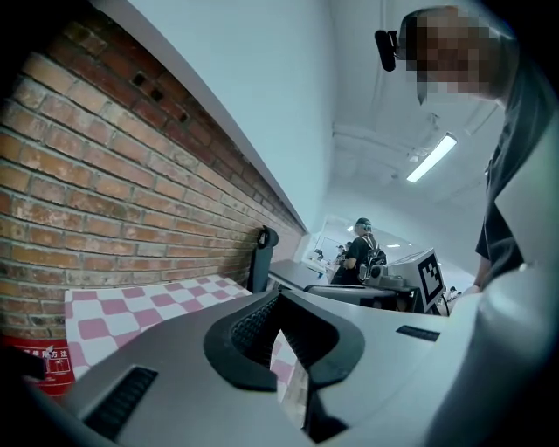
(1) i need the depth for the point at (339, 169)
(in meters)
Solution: The camera is 2.949m from the point at (339, 169).
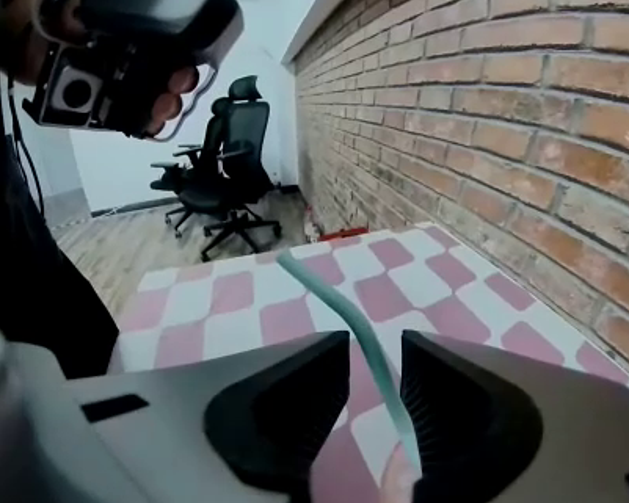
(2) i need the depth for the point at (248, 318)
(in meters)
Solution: The camera is 0.324m from the point at (248, 318).
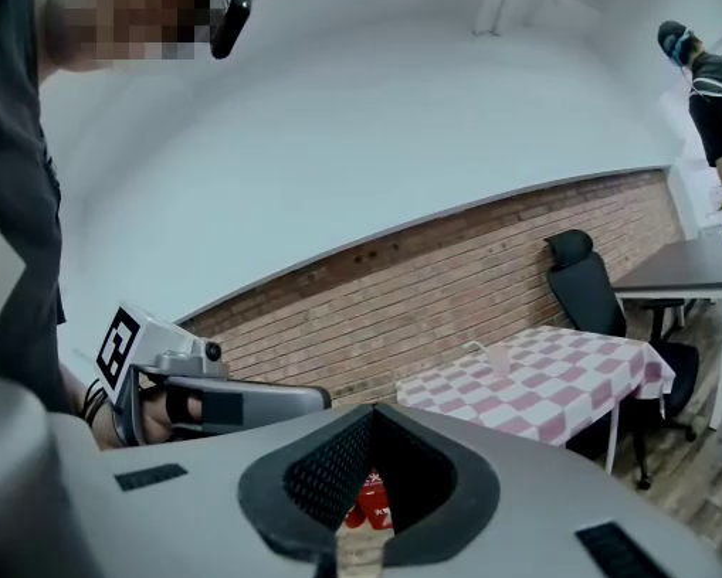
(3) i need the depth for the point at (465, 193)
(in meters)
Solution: The camera is 0.857m from the point at (465, 193).
